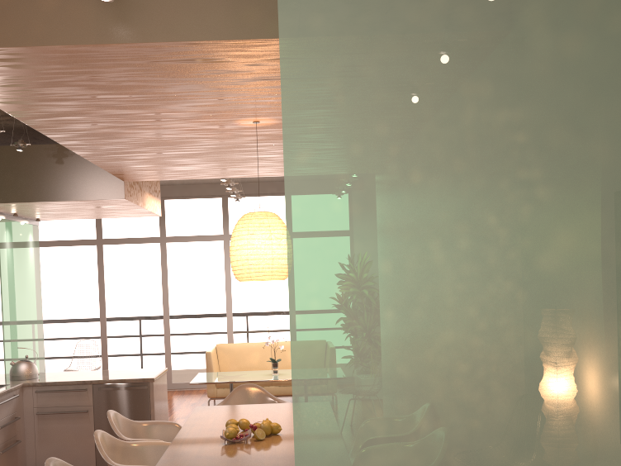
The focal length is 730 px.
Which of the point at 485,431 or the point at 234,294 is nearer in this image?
the point at 485,431

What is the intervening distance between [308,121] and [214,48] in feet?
4.39

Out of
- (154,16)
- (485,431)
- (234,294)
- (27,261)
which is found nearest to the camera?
(485,431)

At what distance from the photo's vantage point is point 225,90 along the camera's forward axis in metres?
3.98

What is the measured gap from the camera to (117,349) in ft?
38.0

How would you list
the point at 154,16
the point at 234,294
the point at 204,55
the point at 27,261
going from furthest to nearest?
the point at 234,294, the point at 27,261, the point at 204,55, the point at 154,16

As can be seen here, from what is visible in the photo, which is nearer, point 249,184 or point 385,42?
point 385,42

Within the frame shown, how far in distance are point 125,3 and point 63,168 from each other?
4536 mm

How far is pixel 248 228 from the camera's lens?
182 inches

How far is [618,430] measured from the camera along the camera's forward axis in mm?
2070

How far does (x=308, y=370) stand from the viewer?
6.73ft

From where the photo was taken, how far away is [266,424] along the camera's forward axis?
435 centimetres

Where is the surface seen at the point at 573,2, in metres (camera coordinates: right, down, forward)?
(0.74, -0.65, 2.14)

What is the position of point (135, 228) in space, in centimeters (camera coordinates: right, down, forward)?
(-283, -7, 1173)

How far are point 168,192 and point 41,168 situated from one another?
4.41 meters

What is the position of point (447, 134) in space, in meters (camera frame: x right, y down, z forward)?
(0.39, -0.28, 2.10)

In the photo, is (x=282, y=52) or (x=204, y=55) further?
(x=204, y=55)

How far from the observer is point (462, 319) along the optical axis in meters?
2.07

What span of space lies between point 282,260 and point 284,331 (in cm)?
723

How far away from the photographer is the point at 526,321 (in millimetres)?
2080

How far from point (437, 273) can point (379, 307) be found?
0.19m

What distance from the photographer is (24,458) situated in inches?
253

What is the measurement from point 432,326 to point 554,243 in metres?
0.42
